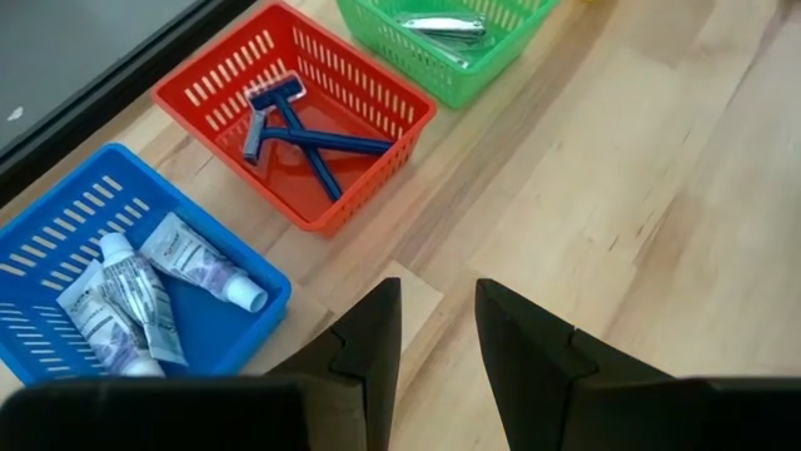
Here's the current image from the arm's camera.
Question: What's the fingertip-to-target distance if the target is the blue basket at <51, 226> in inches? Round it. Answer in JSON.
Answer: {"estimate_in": 10}

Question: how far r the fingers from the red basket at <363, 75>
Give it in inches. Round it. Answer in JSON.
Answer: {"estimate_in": 8}

